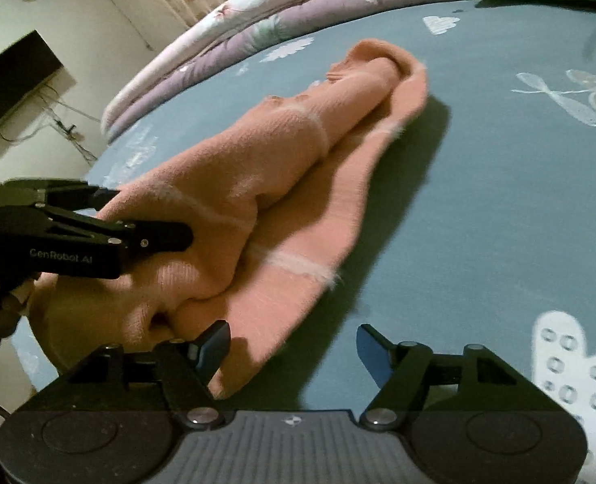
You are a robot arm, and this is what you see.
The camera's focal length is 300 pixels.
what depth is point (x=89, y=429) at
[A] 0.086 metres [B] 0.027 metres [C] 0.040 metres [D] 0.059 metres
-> [C]
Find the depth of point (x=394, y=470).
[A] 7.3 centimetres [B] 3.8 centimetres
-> [B]
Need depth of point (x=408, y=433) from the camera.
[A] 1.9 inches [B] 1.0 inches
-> [A]
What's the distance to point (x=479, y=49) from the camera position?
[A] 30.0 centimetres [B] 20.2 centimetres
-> [A]
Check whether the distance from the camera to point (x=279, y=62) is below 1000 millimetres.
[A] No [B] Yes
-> [B]
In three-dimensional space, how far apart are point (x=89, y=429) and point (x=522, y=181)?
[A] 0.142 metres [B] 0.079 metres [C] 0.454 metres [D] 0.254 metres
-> [D]
